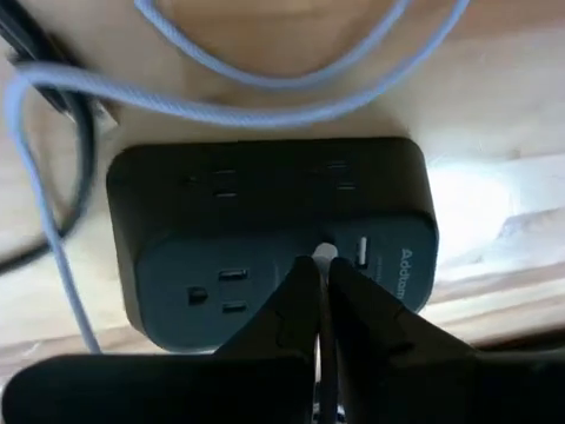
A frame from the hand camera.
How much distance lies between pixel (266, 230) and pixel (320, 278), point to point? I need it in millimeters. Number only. 46
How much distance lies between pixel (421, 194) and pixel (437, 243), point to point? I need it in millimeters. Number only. 20
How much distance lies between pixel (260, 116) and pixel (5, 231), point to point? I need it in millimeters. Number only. 123
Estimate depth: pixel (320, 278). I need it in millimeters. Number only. 91
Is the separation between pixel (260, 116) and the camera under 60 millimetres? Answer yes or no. No.
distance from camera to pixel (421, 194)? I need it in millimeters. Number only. 149
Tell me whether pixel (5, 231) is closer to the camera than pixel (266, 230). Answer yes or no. No.
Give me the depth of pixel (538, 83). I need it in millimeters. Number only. 166
